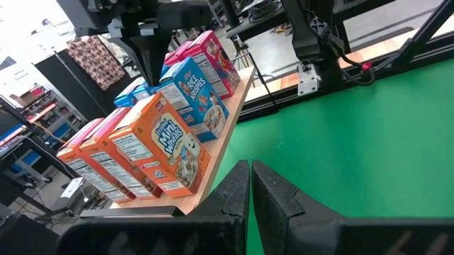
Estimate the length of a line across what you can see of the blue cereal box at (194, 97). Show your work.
Physical span ≈ 12.6 cm
Edge pixels: (169, 69), (222, 129)
Apparent span = sqrt((222 - 169)^2 + (129 - 69)^2) = 80 px
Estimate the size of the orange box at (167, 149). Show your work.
Physical span ≈ 12.6 cm
Edge pixels: (130, 111), (199, 182)
Apparent span = sqrt((199 - 130)^2 + (182 - 111)^2) = 99 px
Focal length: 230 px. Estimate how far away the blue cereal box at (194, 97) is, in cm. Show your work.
Depth = focal length * physical span / apparent span = 230 * 12.6 / 80 = 36.2 cm
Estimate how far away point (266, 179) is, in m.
0.083
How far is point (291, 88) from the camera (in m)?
0.643
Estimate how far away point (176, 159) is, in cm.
28.3
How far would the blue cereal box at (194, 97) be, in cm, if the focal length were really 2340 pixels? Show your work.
Depth = focal length * physical span / apparent span = 2340 * 12.6 / 80 = 368.6 cm
